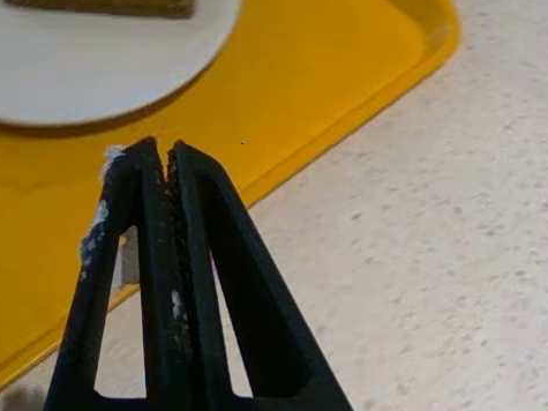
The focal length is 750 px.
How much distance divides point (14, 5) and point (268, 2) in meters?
0.151

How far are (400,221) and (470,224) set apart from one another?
3.3 cm

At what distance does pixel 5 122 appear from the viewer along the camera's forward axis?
1.242 feet

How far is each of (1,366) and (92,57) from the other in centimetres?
17.9

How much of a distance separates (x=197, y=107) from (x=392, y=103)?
0.342ft

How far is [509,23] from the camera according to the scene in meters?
0.475

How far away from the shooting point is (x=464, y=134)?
42.2cm

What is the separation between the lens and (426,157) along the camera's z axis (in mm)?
408

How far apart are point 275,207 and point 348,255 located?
0.139 ft

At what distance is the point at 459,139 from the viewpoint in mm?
419

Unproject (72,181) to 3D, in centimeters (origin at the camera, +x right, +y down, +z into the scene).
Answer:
(-10.3, -1.2, 36.7)

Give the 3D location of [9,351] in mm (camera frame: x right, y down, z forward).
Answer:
(-118, 66, 318)

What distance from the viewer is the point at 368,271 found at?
1.212 feet

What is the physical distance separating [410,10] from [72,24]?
19.7 centimetres

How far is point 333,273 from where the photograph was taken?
366 millimetres

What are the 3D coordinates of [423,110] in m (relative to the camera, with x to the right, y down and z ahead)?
(0.076, -0.051, 0.427)

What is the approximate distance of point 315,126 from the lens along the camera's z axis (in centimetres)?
41.5

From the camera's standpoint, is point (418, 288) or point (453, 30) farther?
point (453, 30)

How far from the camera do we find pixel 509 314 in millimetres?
371
